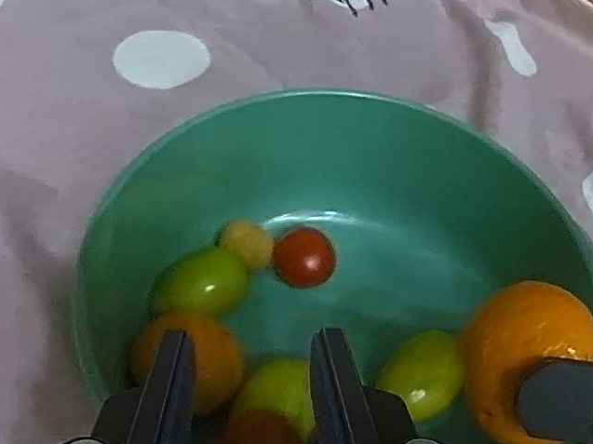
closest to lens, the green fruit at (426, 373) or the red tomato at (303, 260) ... green fruit
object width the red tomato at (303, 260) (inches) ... 1
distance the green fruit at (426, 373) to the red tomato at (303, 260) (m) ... 0.08
